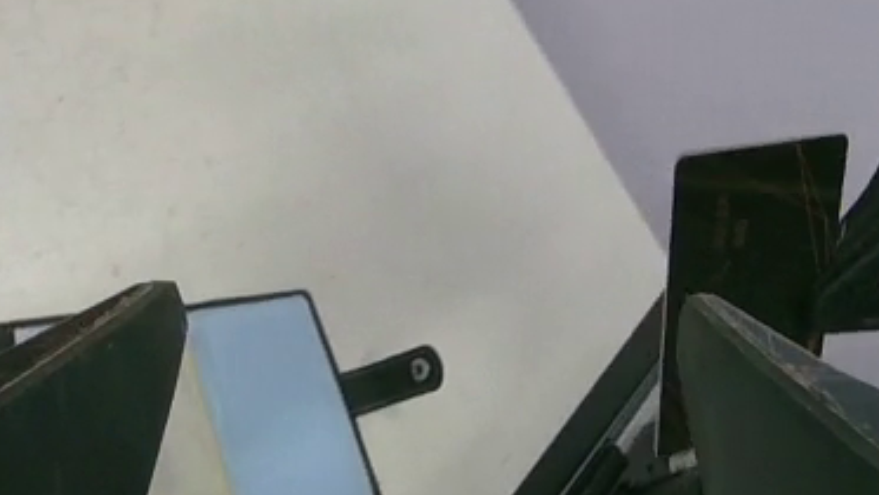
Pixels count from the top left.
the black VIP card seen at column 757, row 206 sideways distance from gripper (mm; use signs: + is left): -85
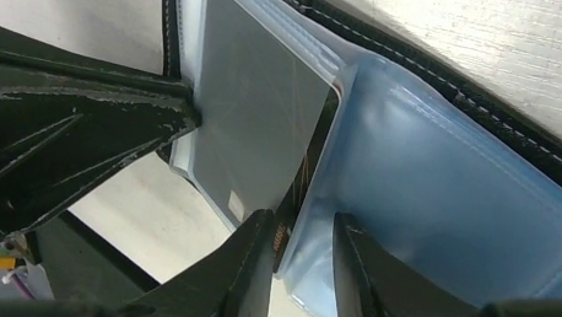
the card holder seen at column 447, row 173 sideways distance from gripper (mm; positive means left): -34
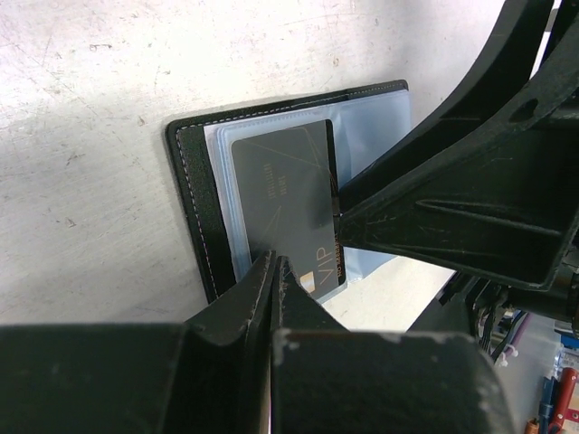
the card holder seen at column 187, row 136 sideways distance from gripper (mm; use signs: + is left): +31
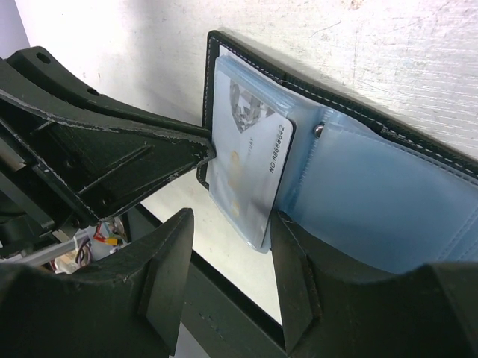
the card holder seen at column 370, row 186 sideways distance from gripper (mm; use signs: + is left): -52
